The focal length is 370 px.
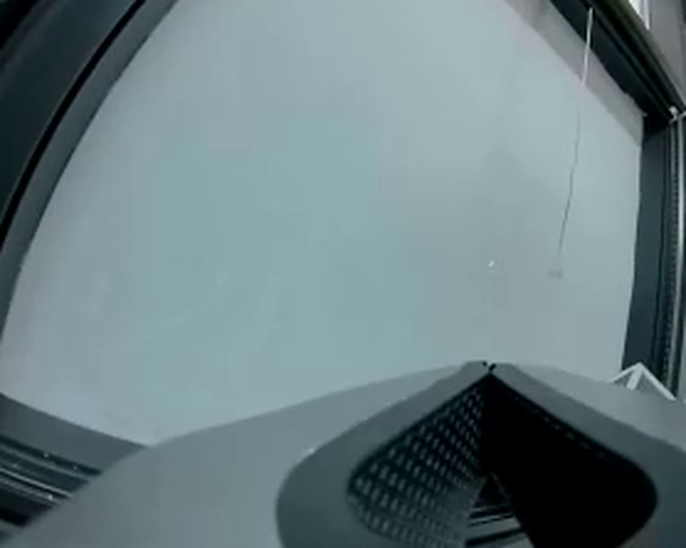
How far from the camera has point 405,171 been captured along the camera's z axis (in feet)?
1.16

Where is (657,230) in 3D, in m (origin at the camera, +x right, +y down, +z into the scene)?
(0.500, -0.049, 0.457)

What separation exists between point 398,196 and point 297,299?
13.2 centimetres

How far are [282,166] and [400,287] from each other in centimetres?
15.6

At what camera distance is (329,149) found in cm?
32.9

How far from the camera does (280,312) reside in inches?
13.12

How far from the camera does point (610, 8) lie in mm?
331

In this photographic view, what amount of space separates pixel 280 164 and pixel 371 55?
0.14 m

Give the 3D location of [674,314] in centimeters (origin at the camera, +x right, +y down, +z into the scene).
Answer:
(50.4, 9.5, 43.9)

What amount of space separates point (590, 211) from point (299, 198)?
40.3 cm

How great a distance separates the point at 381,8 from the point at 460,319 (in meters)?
0.34

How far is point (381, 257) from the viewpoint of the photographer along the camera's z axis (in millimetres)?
355

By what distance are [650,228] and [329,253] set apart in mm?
524

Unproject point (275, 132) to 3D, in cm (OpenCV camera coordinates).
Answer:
(-6.2, -11.6, 31.4)

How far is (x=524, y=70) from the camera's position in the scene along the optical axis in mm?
381

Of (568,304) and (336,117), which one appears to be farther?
(568,304)

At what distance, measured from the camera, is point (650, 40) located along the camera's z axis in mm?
349

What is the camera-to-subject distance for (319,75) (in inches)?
12.42

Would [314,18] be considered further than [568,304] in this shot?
No

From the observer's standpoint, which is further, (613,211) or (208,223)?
(613,211)

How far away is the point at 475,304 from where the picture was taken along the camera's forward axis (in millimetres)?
396
